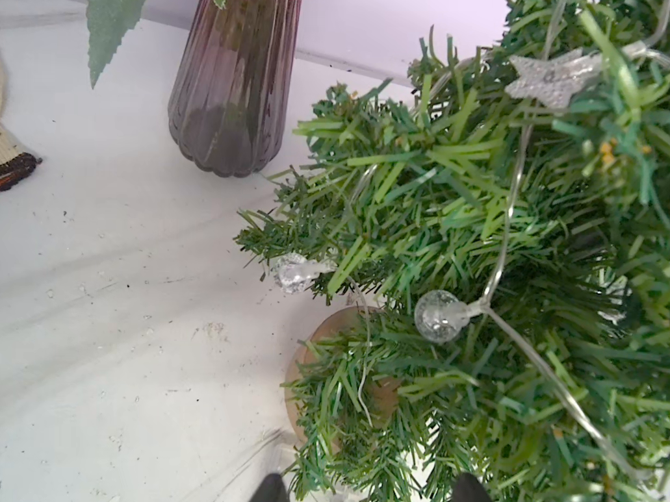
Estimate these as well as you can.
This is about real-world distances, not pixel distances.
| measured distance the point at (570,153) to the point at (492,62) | 3.9 cm |
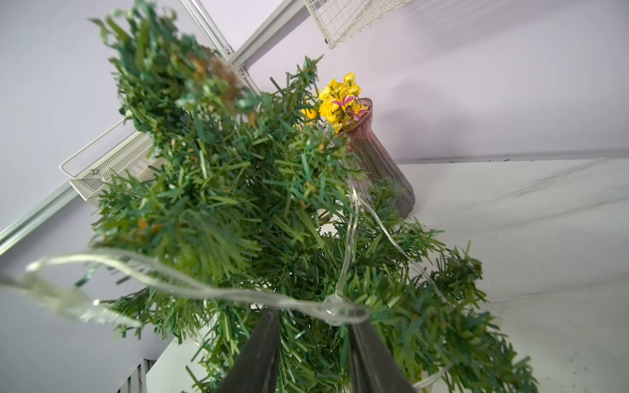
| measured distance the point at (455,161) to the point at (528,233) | 20.4 cm |
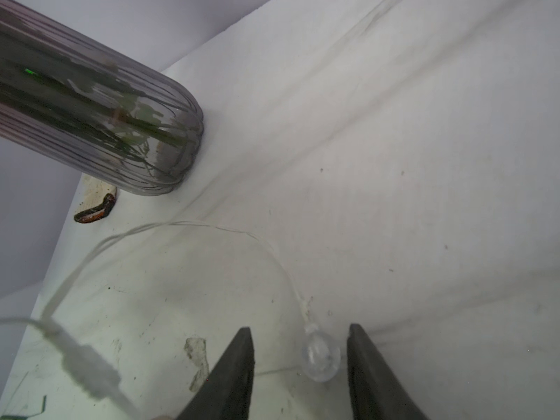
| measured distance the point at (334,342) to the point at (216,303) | 8.5 cm |
